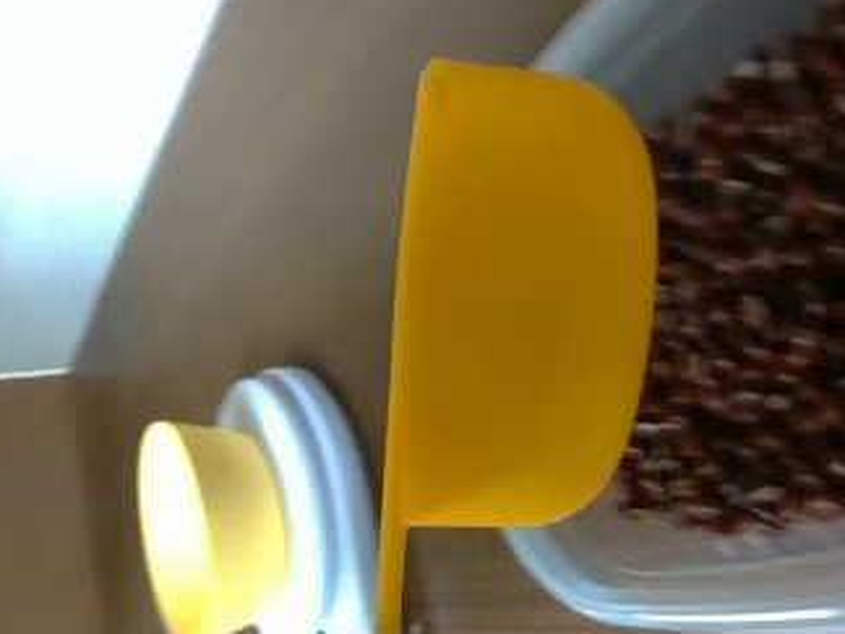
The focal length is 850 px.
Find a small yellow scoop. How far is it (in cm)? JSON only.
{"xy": [528, 251], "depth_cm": 9.9}
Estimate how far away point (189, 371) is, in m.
0.693
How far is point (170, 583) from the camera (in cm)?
47.5
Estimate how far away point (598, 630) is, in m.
0.289
